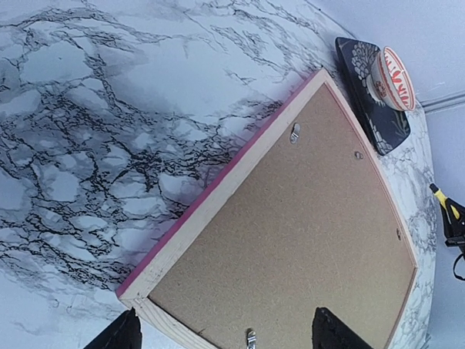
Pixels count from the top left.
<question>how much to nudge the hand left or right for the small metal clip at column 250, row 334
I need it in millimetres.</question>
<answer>Right by 23 millimetres.</answer>
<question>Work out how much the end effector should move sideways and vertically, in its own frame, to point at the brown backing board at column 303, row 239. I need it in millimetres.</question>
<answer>Right by 77 millimetres, down by 58 millimetres.</answer>
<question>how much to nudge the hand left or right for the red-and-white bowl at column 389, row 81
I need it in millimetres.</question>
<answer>Right by 243 millimetres.</answer>
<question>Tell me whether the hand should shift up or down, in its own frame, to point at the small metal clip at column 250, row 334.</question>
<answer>Down.</answer>
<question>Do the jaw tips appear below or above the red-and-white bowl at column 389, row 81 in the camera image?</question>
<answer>Below.</answer>
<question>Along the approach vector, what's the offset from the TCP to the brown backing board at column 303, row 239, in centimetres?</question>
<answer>13.9 centimetres.</answer>
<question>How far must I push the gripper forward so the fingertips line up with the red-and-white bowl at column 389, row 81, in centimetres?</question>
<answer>28.5 centimetres.</answer>
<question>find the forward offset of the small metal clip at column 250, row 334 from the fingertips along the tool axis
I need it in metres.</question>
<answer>0.070 metres.</answer>
